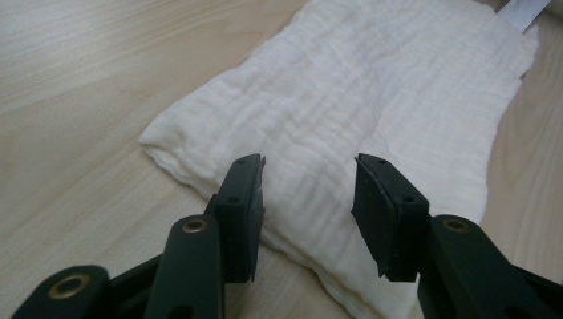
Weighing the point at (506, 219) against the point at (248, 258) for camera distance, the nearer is the point at (248, 258).
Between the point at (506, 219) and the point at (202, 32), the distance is 189 mm.
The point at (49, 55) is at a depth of 134 mm.
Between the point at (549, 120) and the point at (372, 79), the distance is 140 mm.
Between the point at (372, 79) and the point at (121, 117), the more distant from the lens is the point at (372, 79).
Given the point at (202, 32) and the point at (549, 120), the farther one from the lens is the point at (549, 120).
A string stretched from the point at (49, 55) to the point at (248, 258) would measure 139 mm.
